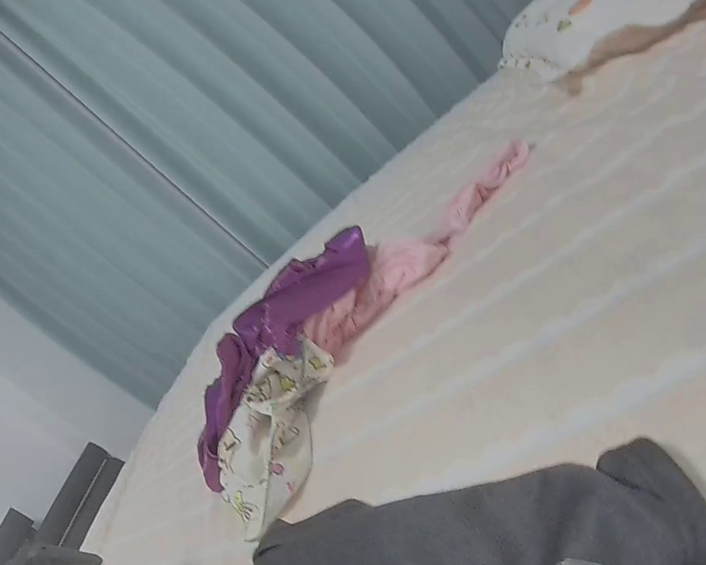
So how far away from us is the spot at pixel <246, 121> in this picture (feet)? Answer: 5.2
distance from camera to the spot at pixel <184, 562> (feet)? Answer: 1.3
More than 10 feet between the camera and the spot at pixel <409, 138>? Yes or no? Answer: No
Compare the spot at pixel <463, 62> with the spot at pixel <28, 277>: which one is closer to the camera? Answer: spot at pixel <463, 62>
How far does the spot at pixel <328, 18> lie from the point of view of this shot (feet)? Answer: 4.5
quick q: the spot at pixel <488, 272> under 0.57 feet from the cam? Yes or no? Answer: No
